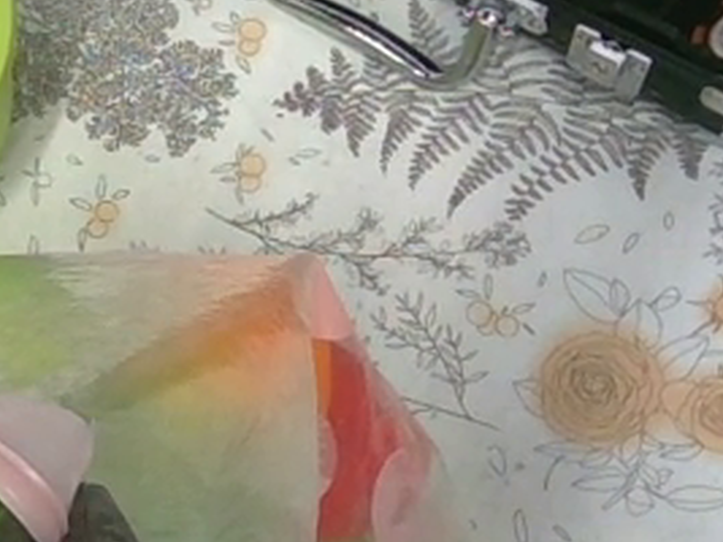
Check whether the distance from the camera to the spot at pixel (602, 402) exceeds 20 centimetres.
yes
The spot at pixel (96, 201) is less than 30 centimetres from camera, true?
no
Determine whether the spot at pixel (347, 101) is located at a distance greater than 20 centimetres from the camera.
yes
